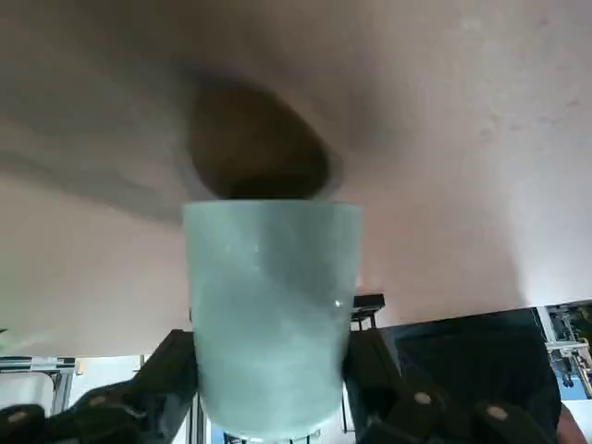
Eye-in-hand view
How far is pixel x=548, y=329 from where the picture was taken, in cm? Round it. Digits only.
396

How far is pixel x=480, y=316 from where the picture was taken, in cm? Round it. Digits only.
85

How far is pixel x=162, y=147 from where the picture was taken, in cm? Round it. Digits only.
13

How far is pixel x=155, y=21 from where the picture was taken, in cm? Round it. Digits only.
8

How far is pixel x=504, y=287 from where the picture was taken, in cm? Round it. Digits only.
45

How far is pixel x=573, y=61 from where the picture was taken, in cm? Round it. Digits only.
11

